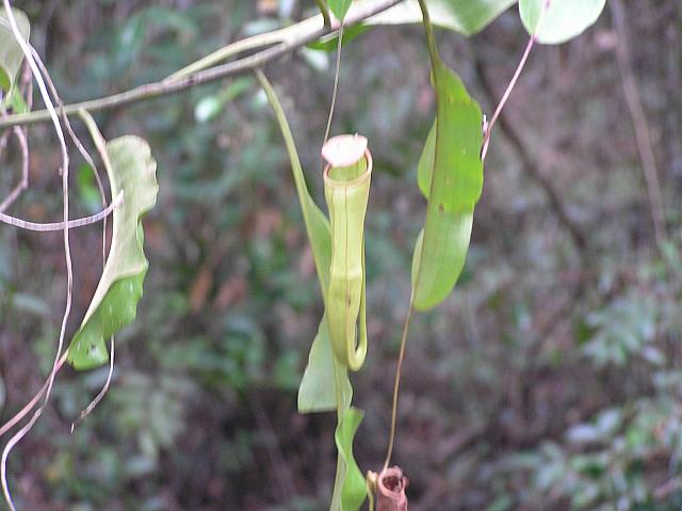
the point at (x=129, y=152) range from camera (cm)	77.6
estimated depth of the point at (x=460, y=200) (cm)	72.1
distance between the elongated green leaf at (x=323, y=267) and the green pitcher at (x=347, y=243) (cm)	6.8
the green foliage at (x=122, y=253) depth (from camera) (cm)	70.8
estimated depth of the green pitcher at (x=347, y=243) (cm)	70.5
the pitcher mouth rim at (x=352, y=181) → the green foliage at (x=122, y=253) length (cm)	13.4
